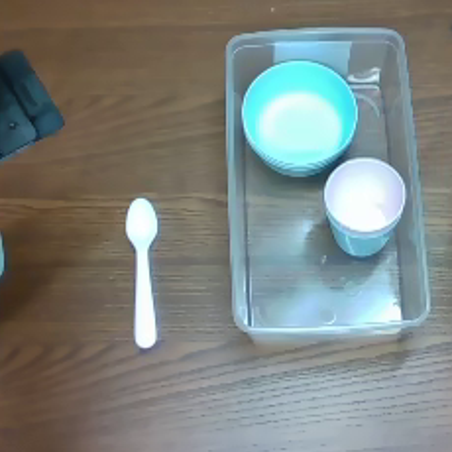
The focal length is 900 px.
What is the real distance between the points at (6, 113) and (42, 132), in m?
0.034
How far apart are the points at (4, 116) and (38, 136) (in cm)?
2.7
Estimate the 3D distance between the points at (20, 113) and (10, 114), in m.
0.007
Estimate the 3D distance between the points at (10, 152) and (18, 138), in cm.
1.2
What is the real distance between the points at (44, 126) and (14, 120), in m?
0.029
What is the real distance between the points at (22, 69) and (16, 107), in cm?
3.9
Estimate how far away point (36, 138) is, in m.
0.662
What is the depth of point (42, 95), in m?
0.679
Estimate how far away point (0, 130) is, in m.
0.657
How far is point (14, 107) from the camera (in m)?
0.657
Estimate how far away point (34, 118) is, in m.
0.680
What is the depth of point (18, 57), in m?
0.679
